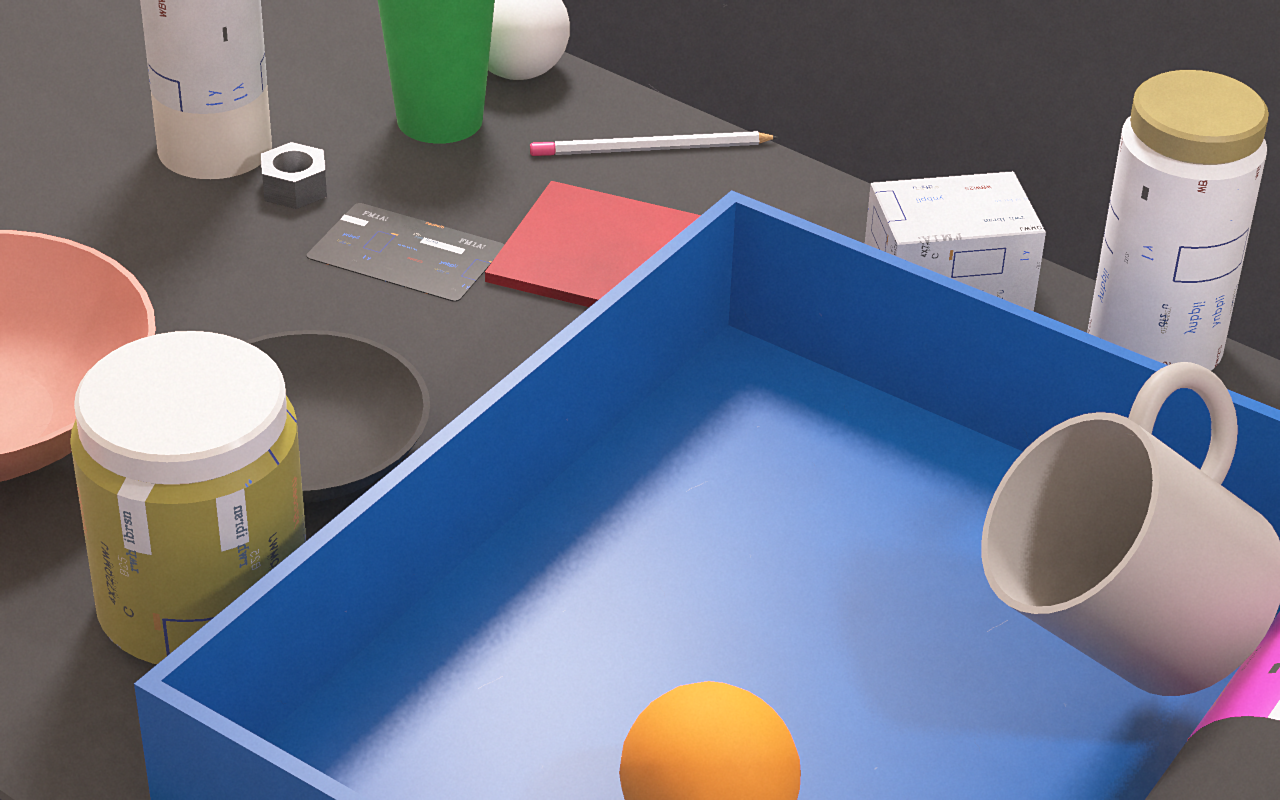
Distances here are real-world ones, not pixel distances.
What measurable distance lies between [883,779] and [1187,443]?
217 millimetres

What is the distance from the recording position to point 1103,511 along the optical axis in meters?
0.999

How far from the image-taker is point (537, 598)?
41.51 inches

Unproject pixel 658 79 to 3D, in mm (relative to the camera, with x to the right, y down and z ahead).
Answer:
(12, -213, 1661)

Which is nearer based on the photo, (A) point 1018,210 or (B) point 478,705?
(B) point 478,705

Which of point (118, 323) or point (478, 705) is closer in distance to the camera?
point (478, 705)

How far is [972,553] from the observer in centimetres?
108.3

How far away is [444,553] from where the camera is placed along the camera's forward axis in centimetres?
105.5

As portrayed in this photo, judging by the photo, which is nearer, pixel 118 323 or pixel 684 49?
pixel 118 323

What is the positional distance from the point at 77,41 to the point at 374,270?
0.283 meters

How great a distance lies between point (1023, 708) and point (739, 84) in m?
0.695

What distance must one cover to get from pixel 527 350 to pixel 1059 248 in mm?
453

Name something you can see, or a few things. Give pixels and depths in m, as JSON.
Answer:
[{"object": "jar", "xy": [183, 483], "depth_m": 0.956}, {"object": "mug", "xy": [1177, 563], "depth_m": 0.917}]

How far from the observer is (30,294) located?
117.8 cm

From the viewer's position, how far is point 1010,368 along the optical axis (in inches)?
43.98

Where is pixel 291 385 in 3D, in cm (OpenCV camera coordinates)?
(-16.1, -0.7, 115.0)

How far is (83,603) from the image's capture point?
104.9cm

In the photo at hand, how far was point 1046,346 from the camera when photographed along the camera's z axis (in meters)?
1.098
